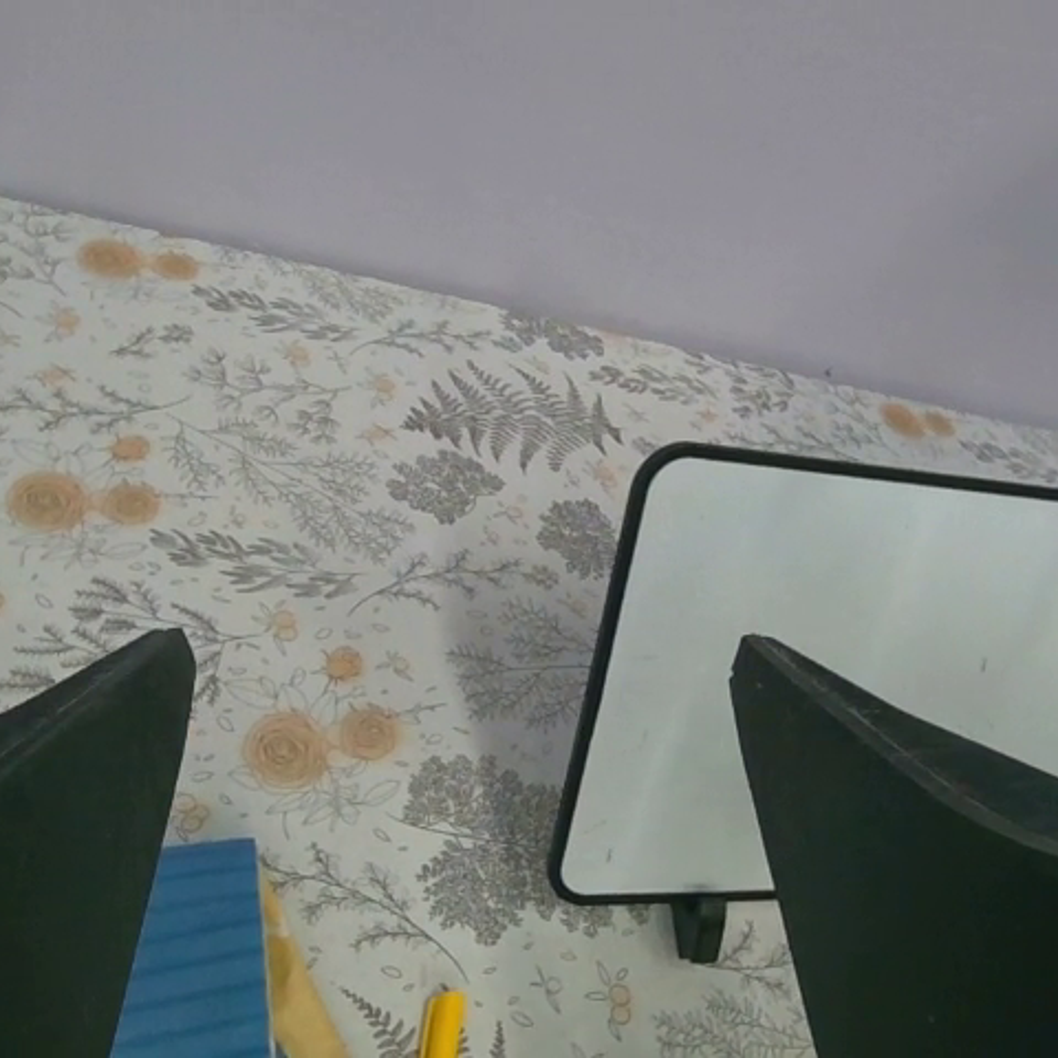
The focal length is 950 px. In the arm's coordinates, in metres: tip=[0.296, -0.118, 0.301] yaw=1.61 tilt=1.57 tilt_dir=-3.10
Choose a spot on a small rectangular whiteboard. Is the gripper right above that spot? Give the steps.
Small rectangular whiteboard: pixel (986, 596)
Where the gripper would land: (254, 1054)
Offset right in the picture ≈ 0.270 m
Offset up in the picture ≈ 0.164 m
Picture right, in the arm's axes = (cos(yaw), sin(yaw)) = (cos(1.61), sin(1.61)) = (-0.039, 0.999)
Picture up, in the arm's axes = (-sin(yaw), cos(yaw)) = (-0.999, -0.039)
Move = offset right × picture right + offset up × picture up = 0.270 × (-0.039, 0.999) + 0.164 × (-0.999, -0.039) = (-0.174, 0.263) m
Goal = tip + move = (0.296, -0.118) + (-0.174, 0.263) = (0.122, 0.145) m
Length of the move = √((-0.174)² + 0.263²) = 0.315 m
Lined up (within 0.02 m)? 0.315 ≥ 0.02, so no
